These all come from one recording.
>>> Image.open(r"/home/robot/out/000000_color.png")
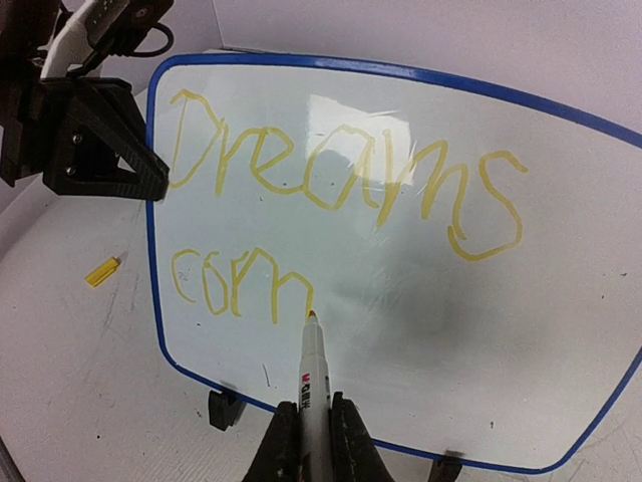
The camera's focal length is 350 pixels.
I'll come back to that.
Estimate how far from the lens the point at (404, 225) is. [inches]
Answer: Around 6 inches.
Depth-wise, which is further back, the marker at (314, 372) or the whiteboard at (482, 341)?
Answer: The whiteboard.
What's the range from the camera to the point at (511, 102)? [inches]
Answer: Around 5 inches.
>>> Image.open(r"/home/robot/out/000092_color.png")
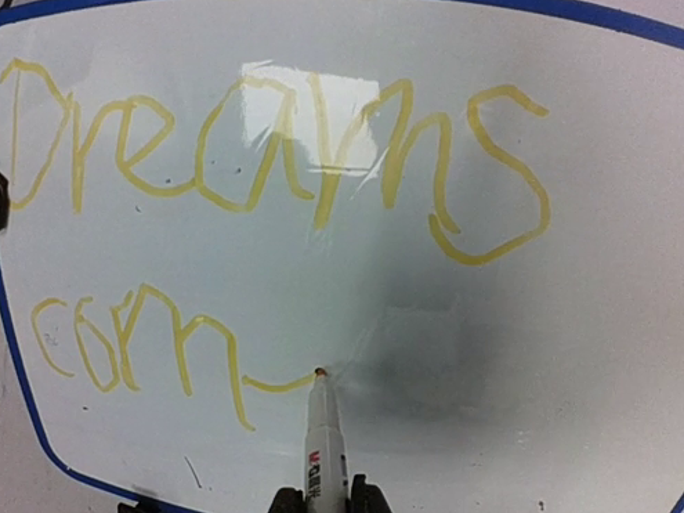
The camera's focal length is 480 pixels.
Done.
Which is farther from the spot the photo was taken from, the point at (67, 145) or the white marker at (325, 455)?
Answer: The point at (67, 145).
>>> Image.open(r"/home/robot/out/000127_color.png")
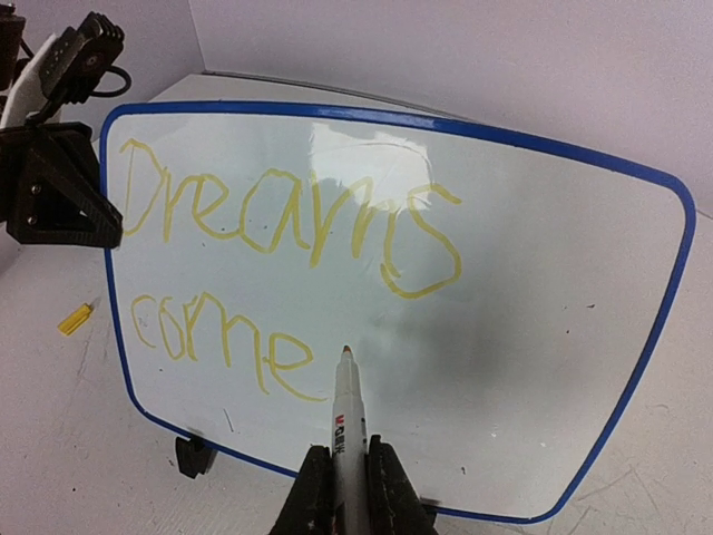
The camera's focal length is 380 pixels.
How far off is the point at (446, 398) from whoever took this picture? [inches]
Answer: Around 7 inches.
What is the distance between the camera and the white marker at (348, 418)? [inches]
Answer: Around 4 inches.
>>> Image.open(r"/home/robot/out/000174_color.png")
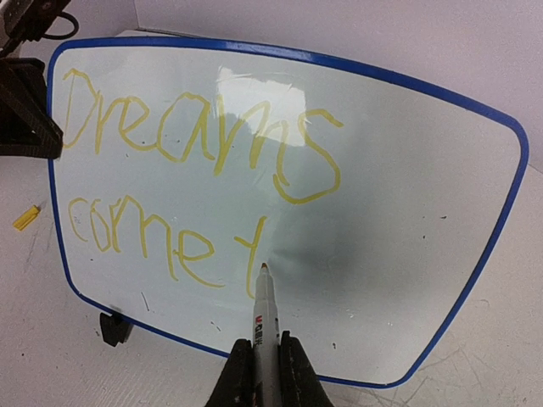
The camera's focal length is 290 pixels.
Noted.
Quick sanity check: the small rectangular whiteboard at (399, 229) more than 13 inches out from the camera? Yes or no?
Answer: No.
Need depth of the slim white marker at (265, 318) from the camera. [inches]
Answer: Around 4 inches.
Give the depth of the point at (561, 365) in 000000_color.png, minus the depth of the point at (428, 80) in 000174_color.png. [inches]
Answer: -11 inches.
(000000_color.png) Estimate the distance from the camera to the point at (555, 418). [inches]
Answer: Around 6 inches.
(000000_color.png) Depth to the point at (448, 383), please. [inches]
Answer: Around 7 inches.
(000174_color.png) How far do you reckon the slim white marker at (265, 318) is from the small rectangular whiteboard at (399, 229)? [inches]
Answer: Around 3 inches.
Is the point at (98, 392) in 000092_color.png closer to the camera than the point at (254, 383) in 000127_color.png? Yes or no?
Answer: Yes.
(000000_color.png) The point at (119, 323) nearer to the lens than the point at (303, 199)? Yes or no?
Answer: No.
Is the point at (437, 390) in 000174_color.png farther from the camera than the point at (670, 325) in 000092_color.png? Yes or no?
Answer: Yes.
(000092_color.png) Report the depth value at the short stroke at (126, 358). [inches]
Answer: Around 6 inches.
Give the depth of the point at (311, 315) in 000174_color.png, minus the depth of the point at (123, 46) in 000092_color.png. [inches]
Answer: 2 inches.
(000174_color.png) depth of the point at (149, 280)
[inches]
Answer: Around 8 inches.
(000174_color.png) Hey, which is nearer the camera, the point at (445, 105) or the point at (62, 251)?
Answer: The point at (445, 105).
